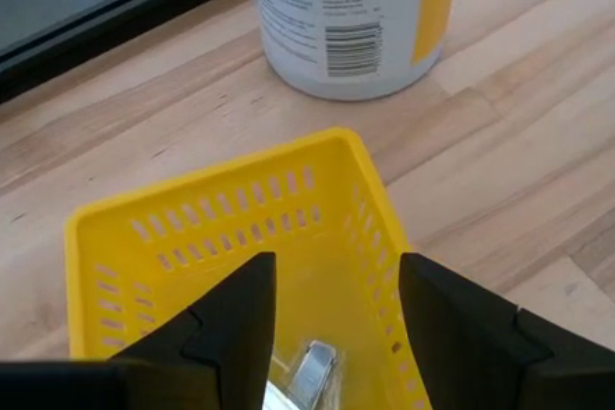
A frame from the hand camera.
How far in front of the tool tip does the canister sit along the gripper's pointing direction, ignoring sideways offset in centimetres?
Looking down the gripper's axis, the fingertips are behind the canister by 11.0 centimetres.
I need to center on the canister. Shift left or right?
Horizontally, the canister is offset from the gripper to the right.
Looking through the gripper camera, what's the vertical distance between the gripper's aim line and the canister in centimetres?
The tool-frame vertical offset from the gripper line to the canister comes out to 6.4 centimetres up.
